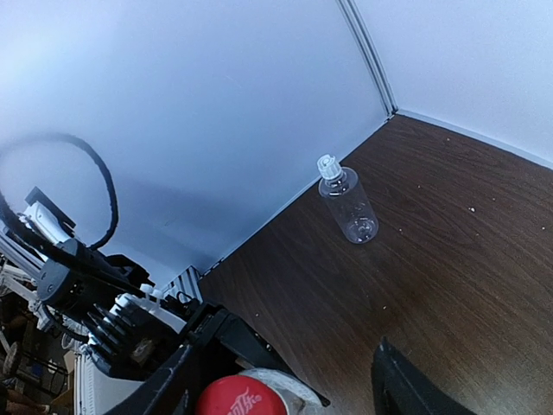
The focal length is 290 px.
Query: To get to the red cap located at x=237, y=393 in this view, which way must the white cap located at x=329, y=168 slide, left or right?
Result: left
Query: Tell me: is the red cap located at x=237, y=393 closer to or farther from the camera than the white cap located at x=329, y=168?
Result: closer
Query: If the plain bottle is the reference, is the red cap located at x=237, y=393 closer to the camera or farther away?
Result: closer
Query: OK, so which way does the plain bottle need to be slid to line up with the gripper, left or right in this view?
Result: left
